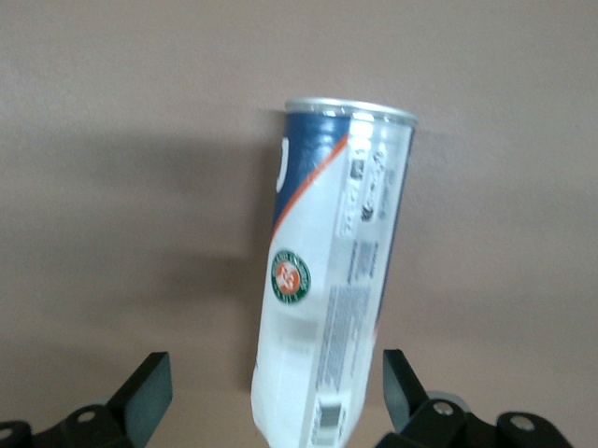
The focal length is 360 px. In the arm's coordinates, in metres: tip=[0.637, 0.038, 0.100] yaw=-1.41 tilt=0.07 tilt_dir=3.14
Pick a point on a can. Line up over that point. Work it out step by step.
Can: at (326, 280)
Spot straight below the gripper: (281, 320)
Error right in the image ~ 0.024 m
Error up in the image ~ 0.024 m
Image right, in the arm's axes = (cos(yaw), sin(yaw)) = (cos(-1.41), sin(-1.41)) = (0.160, -0.987)
Image up, in the arm's axes = (-sin(yaw), cos(yaw)) = (0.987, 0.160)
Move = error right * image right + error up * image up = 0.024 * (0.160, -0.987) + 0.024 * (0.987, 0.160) = (0.028, -0.020) m
New position = tip + move = (0.637, 0.038) + (0.028, -0.020) = (0.665, 0.018) m
Distance to move = sqrt(0.028**2 + (-0.020)**2) = 0.034 m
Lined up to begin with (within 0.02 m)? 0.034 >= 0.02, so no
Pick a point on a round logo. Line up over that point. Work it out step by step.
Round logo: at (291, 277)
Spot straight below the gripper: (281, 320)
Error right in the image ~ 0.005 m
Error up in the image ~ 0.025 m
Image right, in the arm's axes = (cos(yaw), sin(yaw)) = (cos(-1.41), sin(-1.41)) = (0.160, -0.987)
Image up, in the arm's axes = (-sin(yaw), cos(yaw)) = (0.987, 0.160)
Move = error right * image right + error up * image up = 0.005 * (0.160, -0.987) + 0.025 * (0.987, 0.160) = (0.025, -0.001) m
New position = tip + move = (0.637, 0.038) + (0.025, -0.001) = (0.662, 0.037) m
Distance to move = sqrt(0.025**2 + (-0.001)**2) = 0.025 m
Lined up to begin with (within 0.02 m)? 0.025 >= 0.02, so no
